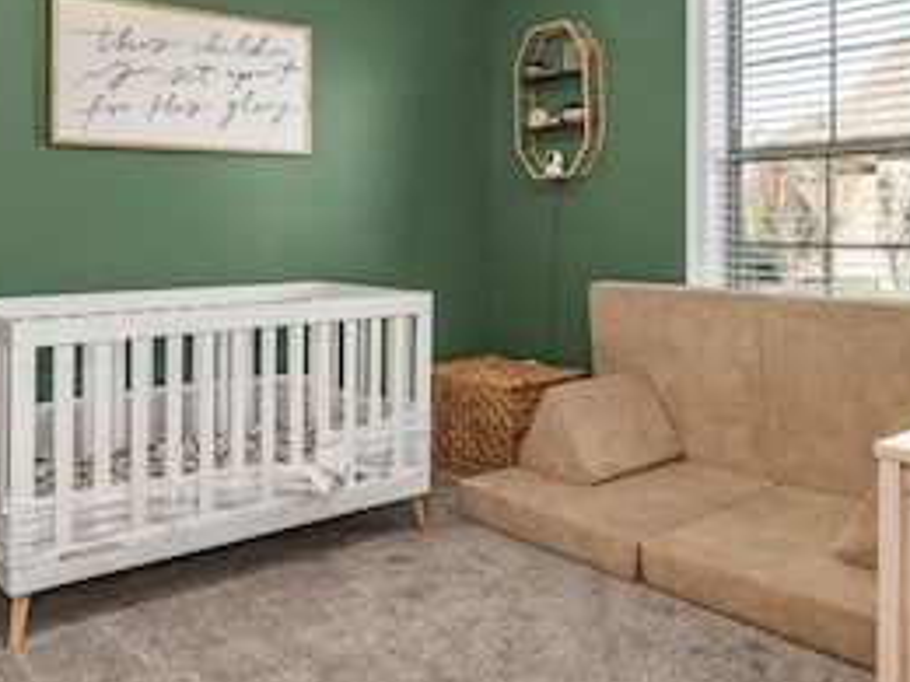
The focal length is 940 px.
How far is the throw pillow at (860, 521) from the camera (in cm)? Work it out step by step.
Edge pixels: (875, 479), (874, 570)
Physical size ≈ 23.9 cm
Apparent size = √((875 − 874)² + (570 − 479)²) = 91 px
Depth = focal length × physical size / apparent size = 940 × 23.9 / 91 = 246.9 cm
